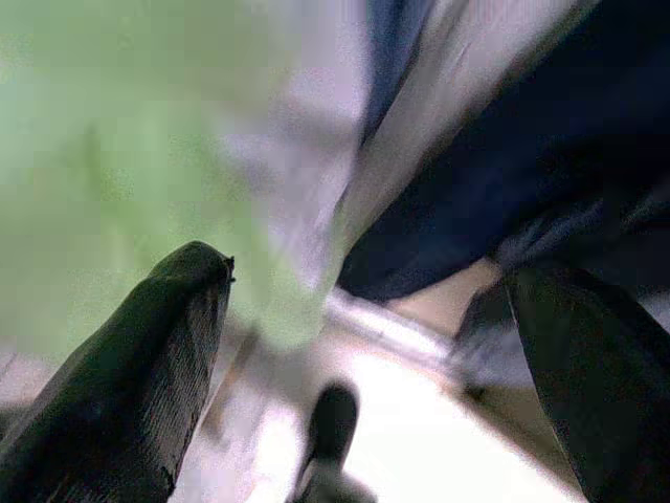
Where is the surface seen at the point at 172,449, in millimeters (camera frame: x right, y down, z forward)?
(-28, 34, 73)

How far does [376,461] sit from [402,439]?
0.176 feet

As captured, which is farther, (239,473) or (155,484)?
(239,473)

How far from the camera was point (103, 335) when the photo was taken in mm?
64

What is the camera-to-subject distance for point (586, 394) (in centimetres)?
7.3

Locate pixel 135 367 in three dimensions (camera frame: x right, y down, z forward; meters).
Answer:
(-0.028, 0.016, 0.060)

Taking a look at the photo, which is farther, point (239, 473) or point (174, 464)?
point (239, 473)

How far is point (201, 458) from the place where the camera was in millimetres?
654

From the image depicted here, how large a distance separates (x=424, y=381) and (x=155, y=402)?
668mm

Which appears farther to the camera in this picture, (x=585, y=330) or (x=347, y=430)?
(x=347, y=430)

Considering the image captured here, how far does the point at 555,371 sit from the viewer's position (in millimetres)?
84

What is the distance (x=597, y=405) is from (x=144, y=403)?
2.81 inches

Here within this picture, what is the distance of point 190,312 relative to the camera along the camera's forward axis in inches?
2.86

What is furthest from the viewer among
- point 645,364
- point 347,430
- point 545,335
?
point 347,430

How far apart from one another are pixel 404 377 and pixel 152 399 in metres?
0.662

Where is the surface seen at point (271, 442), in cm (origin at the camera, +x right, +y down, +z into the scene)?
(-9.5, 29.3, 66.1)

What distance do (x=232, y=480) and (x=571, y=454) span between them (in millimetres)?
685

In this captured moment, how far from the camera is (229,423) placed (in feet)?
2.178

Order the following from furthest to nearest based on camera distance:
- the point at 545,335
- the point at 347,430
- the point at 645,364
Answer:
the point at 347,430, the point at 545,335, the point at 645,364

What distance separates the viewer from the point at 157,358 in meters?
0.063

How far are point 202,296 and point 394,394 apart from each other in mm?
660

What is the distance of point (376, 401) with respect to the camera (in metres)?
0.686

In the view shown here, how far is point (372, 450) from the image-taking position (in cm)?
68.1
